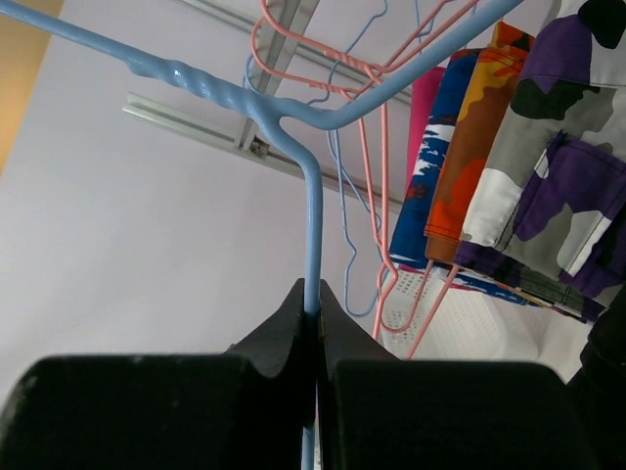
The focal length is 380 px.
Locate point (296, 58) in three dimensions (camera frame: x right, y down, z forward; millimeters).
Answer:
(-48, -420, 891)

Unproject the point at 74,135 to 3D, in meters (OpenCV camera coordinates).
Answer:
(-0.494, -0.208, 0.771)

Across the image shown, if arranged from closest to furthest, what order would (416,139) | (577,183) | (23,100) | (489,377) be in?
(489,377)
(577,183)
(416,139)
(23,100)

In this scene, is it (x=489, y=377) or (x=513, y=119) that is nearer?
(x=489, y=377)

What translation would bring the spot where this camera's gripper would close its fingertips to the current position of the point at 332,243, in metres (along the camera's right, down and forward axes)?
(0.038, -0.003, 0.795)

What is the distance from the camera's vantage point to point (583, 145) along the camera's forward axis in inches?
11.02

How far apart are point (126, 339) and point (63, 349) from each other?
120mm

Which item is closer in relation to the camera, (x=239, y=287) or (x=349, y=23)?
(x=349, y=23)

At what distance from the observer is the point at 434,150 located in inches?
16.59

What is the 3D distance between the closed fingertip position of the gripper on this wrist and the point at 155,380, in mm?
117

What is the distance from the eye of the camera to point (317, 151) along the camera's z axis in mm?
881

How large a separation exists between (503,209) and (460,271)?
6.6 cm

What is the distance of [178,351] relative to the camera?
2.724 ft

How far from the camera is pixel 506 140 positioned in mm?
297

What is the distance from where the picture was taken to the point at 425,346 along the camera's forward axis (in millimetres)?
810

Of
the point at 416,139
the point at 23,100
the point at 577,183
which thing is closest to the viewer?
the point at 577,183

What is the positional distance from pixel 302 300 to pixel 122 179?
0.81 m

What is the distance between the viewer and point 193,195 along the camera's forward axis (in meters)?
0.84

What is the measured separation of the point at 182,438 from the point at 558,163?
0.33 m

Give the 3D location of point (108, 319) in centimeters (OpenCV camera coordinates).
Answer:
(-43.6, 17.1, 79.1)

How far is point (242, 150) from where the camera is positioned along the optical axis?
761mm

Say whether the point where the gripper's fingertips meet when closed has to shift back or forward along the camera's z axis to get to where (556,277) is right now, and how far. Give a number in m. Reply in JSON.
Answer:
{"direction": "forward", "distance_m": 0.142}

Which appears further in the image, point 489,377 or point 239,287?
point 239,287

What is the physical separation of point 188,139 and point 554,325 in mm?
768

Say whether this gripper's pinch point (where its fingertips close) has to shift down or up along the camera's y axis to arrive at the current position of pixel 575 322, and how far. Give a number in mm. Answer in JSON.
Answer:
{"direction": "down", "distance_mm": 99}

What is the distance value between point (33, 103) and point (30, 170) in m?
0.13

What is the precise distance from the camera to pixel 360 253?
965 millimetres
